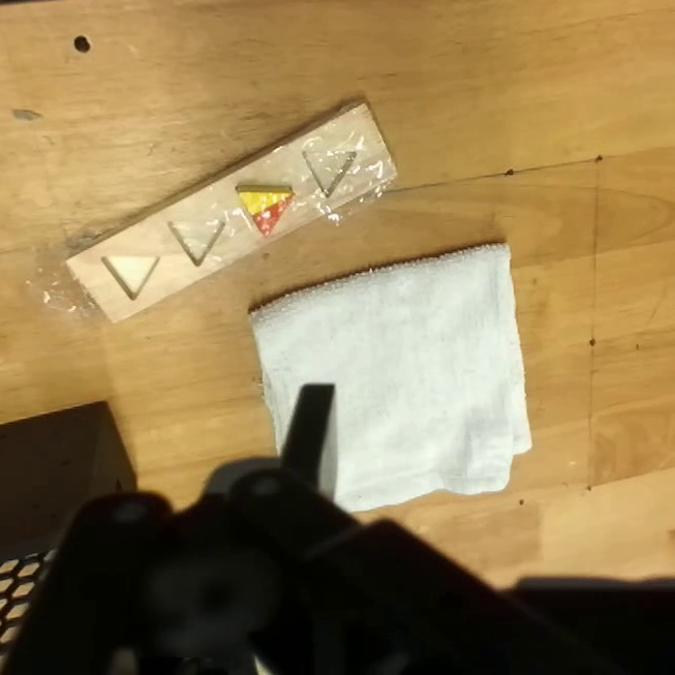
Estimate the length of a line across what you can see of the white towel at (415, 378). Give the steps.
True span ~ 20.1 cm
Endpoints: (267, 401), (522, 363)
Span in pixels = sqrt((522 - 267)**2 + (401 - 363)**2) = 258 px
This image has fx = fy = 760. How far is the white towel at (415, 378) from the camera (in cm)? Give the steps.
Depth = focal length * true span / span in pixels = 760 * 20.1 / 258 = 59.2 cm
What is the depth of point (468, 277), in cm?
56.0
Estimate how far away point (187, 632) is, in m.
0.111
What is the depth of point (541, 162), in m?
0.542
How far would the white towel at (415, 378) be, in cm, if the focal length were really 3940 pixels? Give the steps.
Depth = focal length * true span / span in pixels = 3940 * 20.1 / 258 = 307.0 cm
